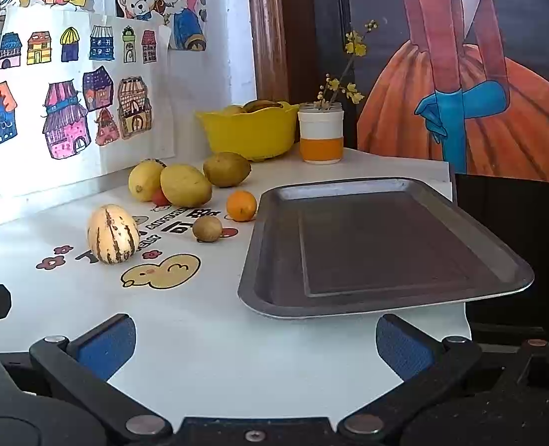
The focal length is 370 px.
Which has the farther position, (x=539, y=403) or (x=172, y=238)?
(x=172, y=238)

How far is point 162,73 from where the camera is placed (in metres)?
0.62

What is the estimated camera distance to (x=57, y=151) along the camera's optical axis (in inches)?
17.67

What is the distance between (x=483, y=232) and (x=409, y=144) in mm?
700

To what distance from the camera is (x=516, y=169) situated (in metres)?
0.83

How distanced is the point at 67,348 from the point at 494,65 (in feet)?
3.32

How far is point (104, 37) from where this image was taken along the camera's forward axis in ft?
1.60

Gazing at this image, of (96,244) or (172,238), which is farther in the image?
(172,238)

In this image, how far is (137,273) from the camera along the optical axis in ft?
0.97

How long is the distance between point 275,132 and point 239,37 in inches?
11.79

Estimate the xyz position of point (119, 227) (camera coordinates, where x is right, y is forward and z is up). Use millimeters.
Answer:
(-133, 301, -3)

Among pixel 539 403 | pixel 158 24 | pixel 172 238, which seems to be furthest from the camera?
pixel 158 24

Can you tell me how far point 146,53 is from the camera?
0.57m

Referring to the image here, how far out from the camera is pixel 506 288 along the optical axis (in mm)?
210

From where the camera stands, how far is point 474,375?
0.07m

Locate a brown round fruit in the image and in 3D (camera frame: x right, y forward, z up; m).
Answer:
[208, 228], at (-0.063, 0.352, -0.005)

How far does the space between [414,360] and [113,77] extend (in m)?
0.58

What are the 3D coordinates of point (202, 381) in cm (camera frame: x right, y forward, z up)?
(-3.7, 18.0, -8.3)

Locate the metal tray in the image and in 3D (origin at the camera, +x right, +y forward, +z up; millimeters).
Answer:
[376,243], at (91, 322, -18)
